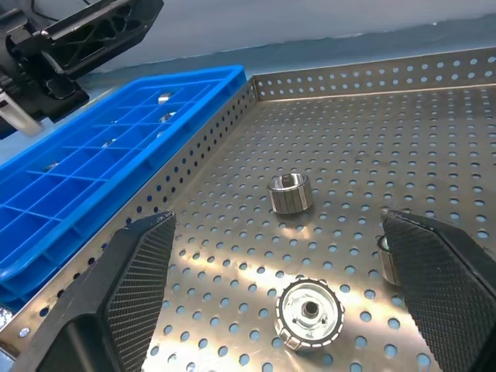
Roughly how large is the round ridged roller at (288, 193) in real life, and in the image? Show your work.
True span ~ 3.8 cm
Edge pixels: (269, 198), (311, 189)
Span in pixels = sqrt((311 - 269)**2 + (198 - 189)**2) = 43 px
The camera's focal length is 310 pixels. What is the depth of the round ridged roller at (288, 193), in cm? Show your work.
Depth = focal length * true span / span in pixels = 310 * 3.8 / 43 = 27.4 cm
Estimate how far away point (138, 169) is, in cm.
32.0
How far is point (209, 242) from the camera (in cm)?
28.7
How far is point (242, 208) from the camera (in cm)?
31.4
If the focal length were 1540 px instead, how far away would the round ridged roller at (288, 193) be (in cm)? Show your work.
Depth = focal length * true span / span in pixels = 1540 * 3.8 / 43 = 136.1 cm
